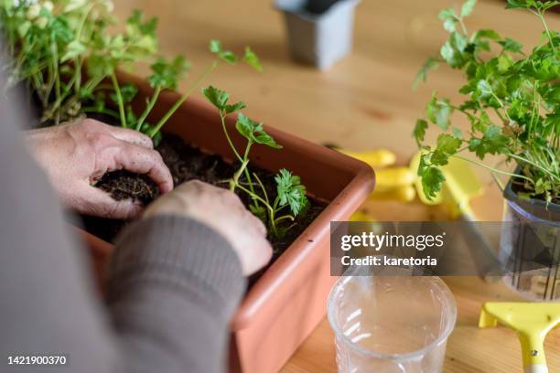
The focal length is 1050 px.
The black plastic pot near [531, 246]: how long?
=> 110 millimetres
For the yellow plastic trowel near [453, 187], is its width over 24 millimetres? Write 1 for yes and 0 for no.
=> 1
